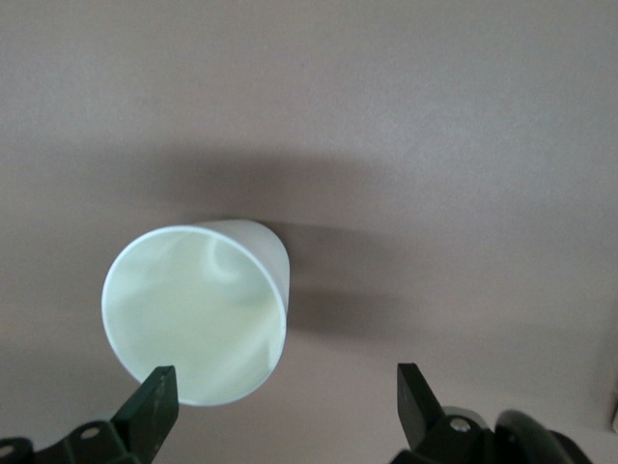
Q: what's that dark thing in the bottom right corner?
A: that's one of the gripper's fingers.
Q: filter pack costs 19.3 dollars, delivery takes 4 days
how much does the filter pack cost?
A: the filter pack costs 19.3 dollars.
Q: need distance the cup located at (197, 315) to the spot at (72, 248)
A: approx 10.1 cm
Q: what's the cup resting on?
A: the cup is on a plain greyish surface.
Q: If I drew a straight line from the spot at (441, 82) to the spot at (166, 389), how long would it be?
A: My estimate is 19.1 cm.
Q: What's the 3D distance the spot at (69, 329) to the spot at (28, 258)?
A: About 5.2 cm, straight-line.
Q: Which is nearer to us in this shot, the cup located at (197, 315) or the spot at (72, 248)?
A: Looks like the cup located at (197, 315).
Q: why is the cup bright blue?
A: it's not blue, the cup is white.
